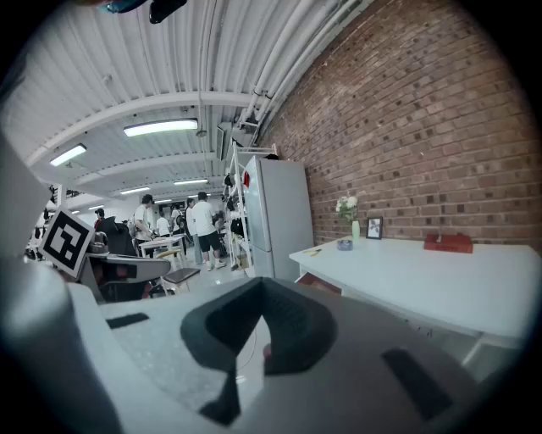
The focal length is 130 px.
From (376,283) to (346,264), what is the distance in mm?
183

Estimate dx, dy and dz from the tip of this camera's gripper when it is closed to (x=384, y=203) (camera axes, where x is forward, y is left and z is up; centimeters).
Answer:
(55.2, -77.7, 13.1)

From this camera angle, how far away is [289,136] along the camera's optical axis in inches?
58.19

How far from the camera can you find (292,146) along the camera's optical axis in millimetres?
1453

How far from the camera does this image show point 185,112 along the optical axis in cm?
154.5

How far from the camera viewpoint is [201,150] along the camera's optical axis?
277.1cm

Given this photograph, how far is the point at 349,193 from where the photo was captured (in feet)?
2.948

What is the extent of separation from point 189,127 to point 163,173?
2.703m

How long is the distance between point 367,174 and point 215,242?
98.94 inches

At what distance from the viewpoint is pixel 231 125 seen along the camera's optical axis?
1987mm

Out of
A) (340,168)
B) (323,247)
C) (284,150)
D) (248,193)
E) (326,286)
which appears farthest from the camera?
(284,150)

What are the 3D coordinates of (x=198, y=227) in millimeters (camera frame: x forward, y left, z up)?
(2309, 1308, -230)

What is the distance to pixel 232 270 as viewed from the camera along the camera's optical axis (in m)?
2.142

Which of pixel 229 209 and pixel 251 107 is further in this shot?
pixel 229 209

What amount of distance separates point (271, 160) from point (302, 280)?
0.990m

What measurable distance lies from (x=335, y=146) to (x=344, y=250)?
0.848m

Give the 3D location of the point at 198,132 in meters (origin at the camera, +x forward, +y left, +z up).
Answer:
(1.701, 1.082, 1.334)

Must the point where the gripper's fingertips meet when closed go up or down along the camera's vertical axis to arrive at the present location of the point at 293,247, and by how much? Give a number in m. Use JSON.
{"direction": "down", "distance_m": 0.248}

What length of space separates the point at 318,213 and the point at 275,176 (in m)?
0.568

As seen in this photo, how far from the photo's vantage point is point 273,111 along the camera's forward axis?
1.657m

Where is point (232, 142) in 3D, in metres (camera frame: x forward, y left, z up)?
(2.006, 0.582, 1.265)

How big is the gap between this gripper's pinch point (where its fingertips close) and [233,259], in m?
2.326

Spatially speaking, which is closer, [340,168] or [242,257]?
[340,168]

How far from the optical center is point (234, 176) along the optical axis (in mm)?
2135

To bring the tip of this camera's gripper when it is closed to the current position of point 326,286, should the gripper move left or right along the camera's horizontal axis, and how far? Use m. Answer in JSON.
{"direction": "right", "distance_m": 0.347}

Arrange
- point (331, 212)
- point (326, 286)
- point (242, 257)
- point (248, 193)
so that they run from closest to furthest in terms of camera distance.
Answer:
point (326, 286) < point (331, 212) < point (248, 193) < point (242, 257)

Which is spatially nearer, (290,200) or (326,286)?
(326,286)
